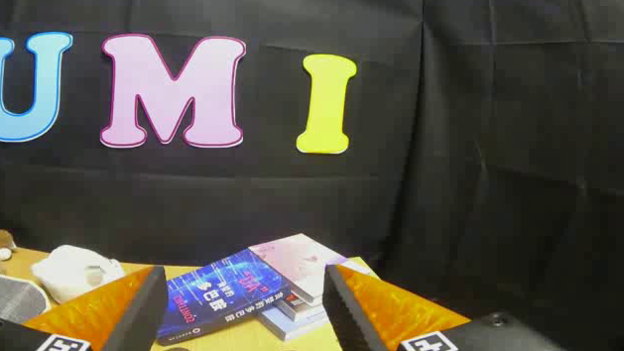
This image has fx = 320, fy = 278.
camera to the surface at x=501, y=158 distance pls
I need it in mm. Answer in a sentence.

The estimated depth of the surface at x=501, y=158 from the camera is 824 mm.

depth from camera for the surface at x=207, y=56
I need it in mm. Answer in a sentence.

The surface at x=207, y=56 appears at a camera distance of 718 mm.

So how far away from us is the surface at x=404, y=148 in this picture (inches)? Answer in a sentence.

Relative to the camera, the surface at x=404, y=148 sits at a depth of 41 in.

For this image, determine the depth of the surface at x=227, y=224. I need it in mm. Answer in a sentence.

Along the camera's viewing axis, the surface at x=227, y=224 is 869 mm out.

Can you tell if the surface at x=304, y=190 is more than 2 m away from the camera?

no

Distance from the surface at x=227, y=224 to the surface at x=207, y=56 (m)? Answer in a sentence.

The surface at x=227, y=224 lies at a distance from the surface at x=207, y=56 of about 0.52 m.

